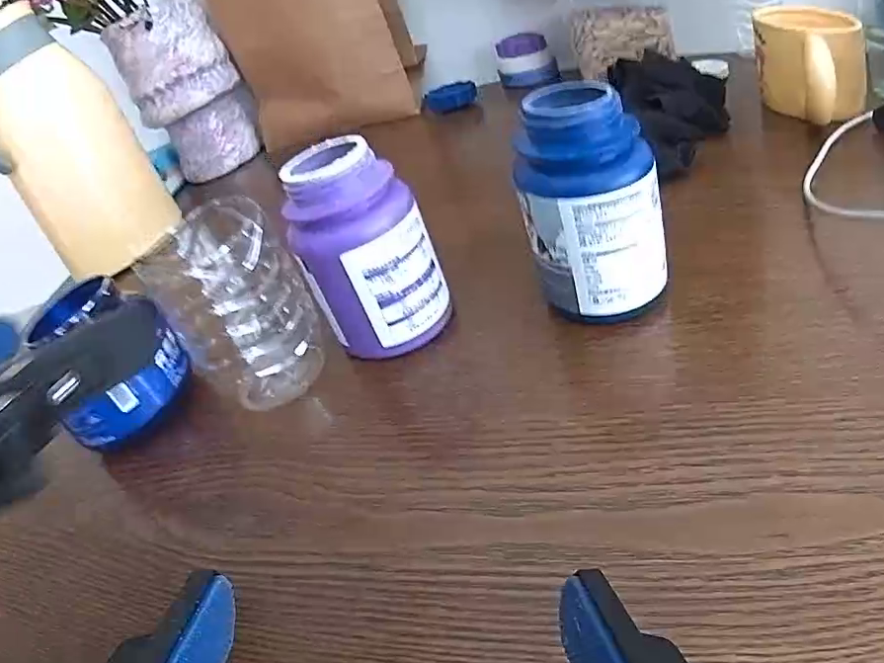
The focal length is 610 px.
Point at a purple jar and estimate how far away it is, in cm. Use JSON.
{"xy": [355, 226], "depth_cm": 25.1}
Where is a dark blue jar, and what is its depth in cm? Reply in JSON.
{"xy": [585, 173], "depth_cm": 22.0}
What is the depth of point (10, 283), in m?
1.094
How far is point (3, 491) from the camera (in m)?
0.102
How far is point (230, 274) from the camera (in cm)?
25.5
